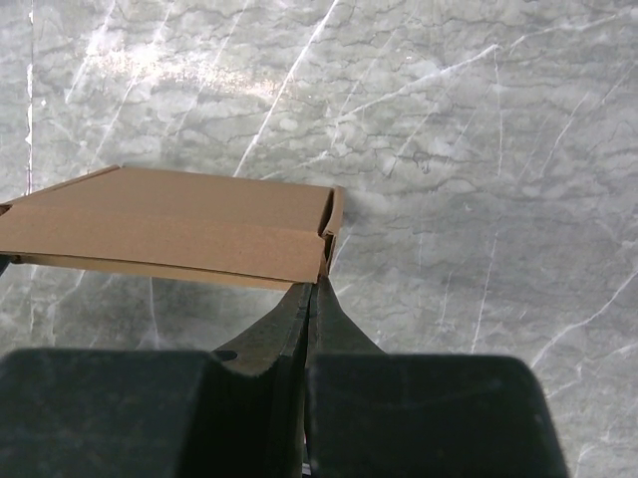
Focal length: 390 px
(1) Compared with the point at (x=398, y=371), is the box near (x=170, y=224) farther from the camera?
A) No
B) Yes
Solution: B)
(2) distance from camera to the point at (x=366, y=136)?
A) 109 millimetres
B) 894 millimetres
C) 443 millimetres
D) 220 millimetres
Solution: D)
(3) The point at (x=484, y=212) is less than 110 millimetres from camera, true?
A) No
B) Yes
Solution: A)
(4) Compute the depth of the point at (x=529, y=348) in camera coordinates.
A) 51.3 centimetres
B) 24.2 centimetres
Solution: B)
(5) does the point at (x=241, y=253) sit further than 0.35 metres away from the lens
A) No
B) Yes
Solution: A)
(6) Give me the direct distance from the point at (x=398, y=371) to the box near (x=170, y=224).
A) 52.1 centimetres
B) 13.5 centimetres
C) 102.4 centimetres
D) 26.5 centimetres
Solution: B)
